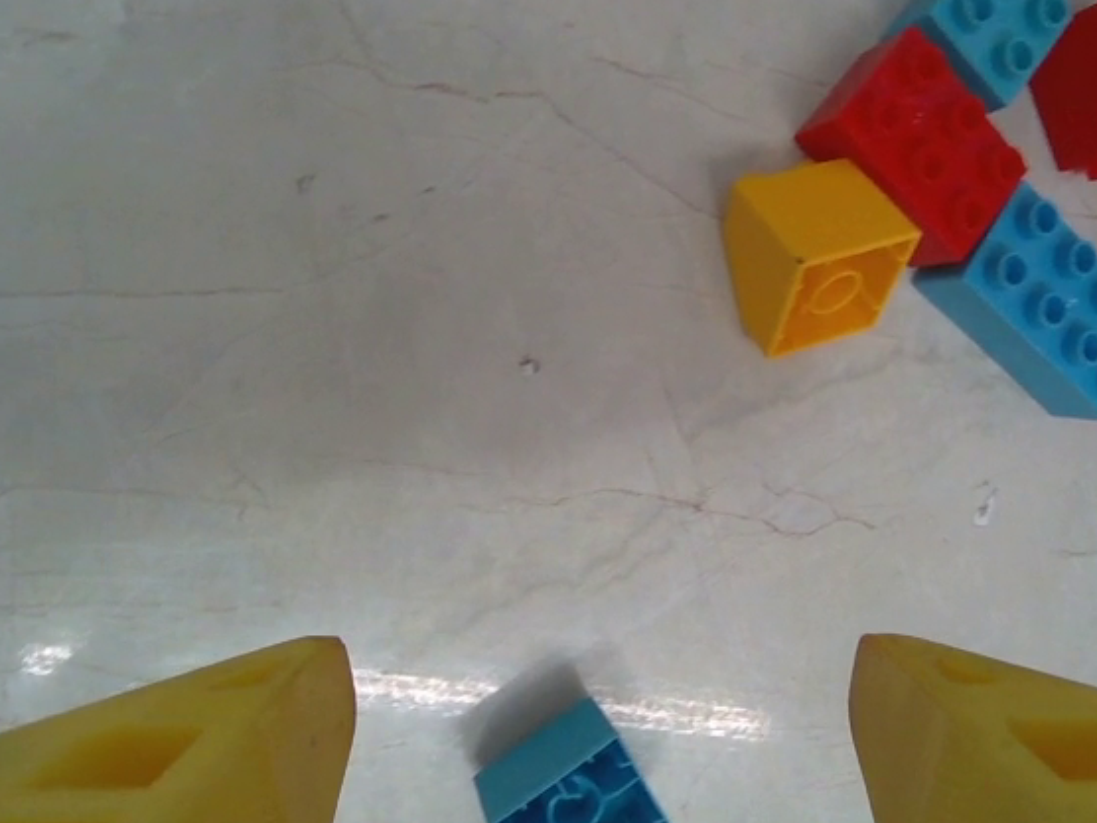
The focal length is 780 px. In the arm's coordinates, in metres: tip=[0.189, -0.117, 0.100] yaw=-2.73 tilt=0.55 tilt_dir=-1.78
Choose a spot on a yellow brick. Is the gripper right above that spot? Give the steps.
Yellow brick: at (817, 245)
Going straight down, the gripper lands at: (468, 539)
Error right in the image ≈ 0.069 m
Error up in the image ≈ 0.063 m
Image right, in the arm's axes = (cos(yaw), sin(yaw)) = (cos(-2.73), sin(-2.73)) = (-0.916, -0.400)
Image up, in the arm's axes = (-sin(yaw), cos(yaw)) = (0.400, -0.916)
Move = error right · image right + error up · image up = 0.069 · (-0.916, -0.400) + 0.063 · (0.400, -0.916) = (-0.038, -0.085) m
Target = tip + move = (0.189, -0.117) + (-0.038, -0.085) = (0.151, -0.202) m
Length of the move = √((-0.038)² + (-0.085)²) = 0.093 m
Lined up (within 0.02 m)? 0.093 ≥ 0.02, so no
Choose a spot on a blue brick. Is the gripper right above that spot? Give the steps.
Blue brick: at (1036, 299)
Going straight down, the gripper lands at: (468, 539)
Error right in the image ≈ 0.136 m
Error up in the image ≈ 0.054 m
Image right, in the arm's axes = (cos(yaw), sin(yaw)) = (cos(-2.73), sin(-2.73)) = (-0.916, -0.400)
Image up, in the arm's axes = (-sin(yaw), cos(yaw)) = (0.400, -0.916)
Move = error right · image right + error up · image up = 0.136 · (-0.916, -0.400) + 0.054 · (0.400, -0.916) = (-0.103, -0.104) m
Target = tip + move = (0.189, -0.117) + (-0.103, -0.104) = (0.086, -0.221) m
Length of the move = √((-0.103)² + (-0.104)²) = 0.146 m
Lined up (within 0.02 m)? 0.146 ≥ 0.02, so no
